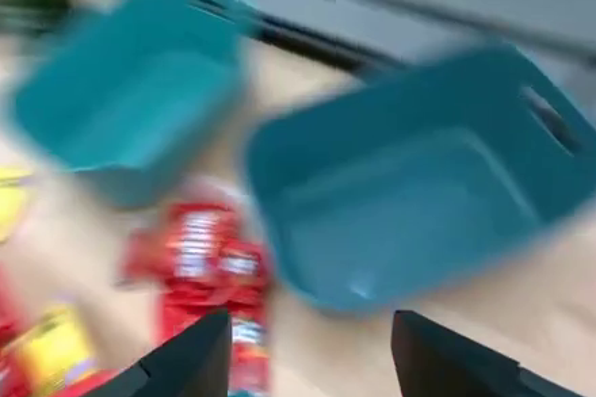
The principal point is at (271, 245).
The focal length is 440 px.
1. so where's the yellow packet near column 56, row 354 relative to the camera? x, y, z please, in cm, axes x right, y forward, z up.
-15.9, 31.9, -7.7
